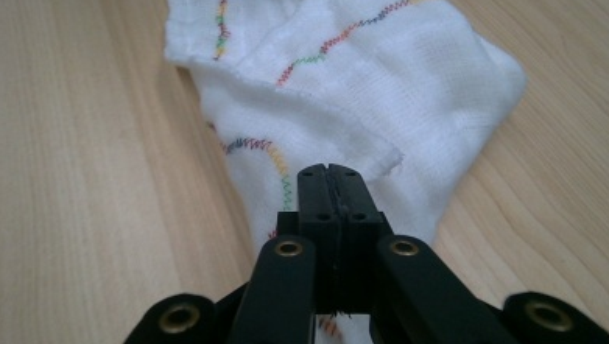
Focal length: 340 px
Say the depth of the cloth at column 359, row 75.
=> About 17.0 cm
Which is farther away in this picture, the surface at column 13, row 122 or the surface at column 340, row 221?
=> The surface at column 13, row 122
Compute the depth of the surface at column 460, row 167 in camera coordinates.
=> About 15.6 cm
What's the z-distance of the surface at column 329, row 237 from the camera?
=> About 7.9 cm
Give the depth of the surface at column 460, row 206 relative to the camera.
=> About 16.3 cm
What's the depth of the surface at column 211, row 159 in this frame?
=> About 15.7 cm
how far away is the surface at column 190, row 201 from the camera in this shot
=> About 14.7 cm
